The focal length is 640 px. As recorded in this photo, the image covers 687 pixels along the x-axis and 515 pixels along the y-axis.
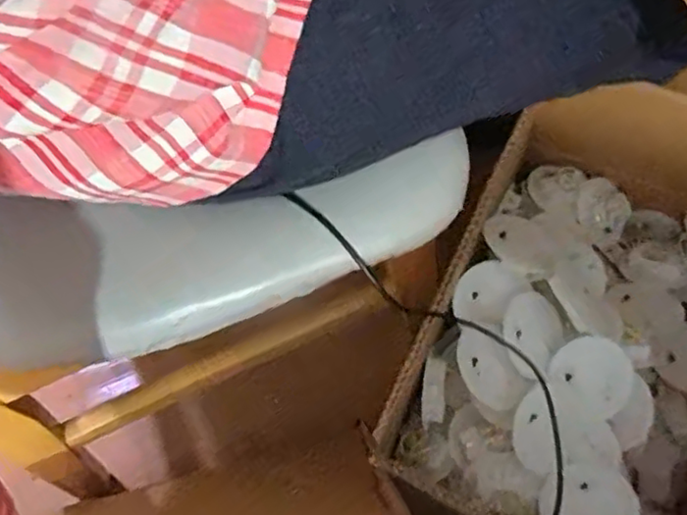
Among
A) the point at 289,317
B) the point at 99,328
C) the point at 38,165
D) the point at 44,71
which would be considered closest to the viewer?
the point at 44,71

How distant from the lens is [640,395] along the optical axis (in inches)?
18.95

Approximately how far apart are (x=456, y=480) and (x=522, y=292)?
0.506 ft

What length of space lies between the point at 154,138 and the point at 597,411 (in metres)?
0.375

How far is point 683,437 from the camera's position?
530 millimetres

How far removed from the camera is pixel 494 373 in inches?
18.81

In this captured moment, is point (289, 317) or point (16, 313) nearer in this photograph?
point (16, 313)

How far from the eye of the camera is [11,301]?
41.3 centimetres

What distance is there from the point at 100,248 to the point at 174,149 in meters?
0.111

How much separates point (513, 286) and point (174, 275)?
0.867 ft

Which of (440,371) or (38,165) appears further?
(440,371)

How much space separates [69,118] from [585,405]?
1.331 feet

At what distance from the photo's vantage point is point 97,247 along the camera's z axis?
0.409 metres

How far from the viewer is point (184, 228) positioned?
41.0cm

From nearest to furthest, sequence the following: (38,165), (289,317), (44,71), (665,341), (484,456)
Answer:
(44,71), (38,165), (484,456), (665,341), (289,317)

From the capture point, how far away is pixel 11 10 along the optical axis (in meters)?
0.259

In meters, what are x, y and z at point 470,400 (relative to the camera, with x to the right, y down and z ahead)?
(0.101, 0.114, 0.503)

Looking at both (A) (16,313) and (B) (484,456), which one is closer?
(A) (16,313)

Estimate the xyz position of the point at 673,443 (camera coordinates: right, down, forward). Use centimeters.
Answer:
(27.9, 15.7, 52.9)

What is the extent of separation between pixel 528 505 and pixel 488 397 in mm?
84

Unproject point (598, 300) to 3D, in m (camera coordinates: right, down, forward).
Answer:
(0.210, 0.036, 0.521)

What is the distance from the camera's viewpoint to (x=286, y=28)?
0.333 meters

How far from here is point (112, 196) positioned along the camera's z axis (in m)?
0.359
